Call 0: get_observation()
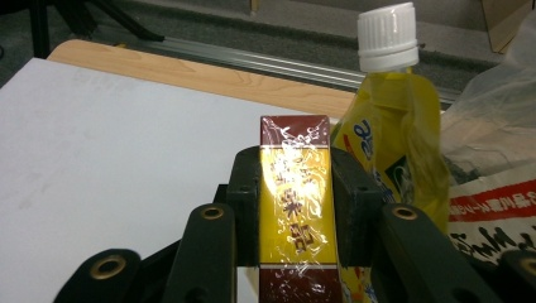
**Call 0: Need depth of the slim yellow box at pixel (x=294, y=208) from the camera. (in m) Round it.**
About 0.09 m.

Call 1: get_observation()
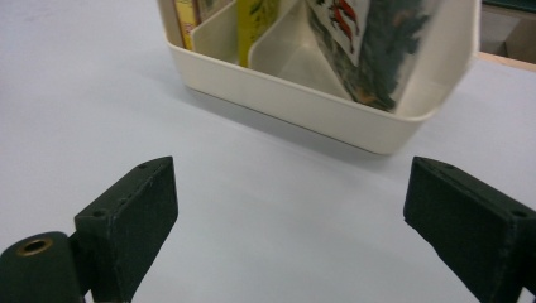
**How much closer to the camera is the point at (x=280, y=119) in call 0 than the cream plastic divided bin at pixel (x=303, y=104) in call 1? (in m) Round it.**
0.11 m.

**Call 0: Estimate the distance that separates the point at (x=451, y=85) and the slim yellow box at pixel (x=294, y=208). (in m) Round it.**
About 1.36 m.

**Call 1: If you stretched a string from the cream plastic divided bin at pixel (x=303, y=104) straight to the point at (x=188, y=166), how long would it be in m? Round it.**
About 0.10 m.

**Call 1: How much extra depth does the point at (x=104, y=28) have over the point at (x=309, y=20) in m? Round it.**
About 0.09 m.

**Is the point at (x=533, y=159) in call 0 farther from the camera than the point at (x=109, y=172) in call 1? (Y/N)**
N.

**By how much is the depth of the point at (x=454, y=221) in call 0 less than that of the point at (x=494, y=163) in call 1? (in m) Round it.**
0.07 m.

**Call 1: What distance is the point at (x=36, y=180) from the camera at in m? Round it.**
About 0.20 m.

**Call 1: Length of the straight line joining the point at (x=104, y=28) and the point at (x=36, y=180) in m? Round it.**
About 0.23 m.

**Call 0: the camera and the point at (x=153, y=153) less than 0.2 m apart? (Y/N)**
N.

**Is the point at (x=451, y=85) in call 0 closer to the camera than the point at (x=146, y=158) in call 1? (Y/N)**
N.

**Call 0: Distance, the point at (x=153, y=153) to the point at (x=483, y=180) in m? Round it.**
About 0.29 m.

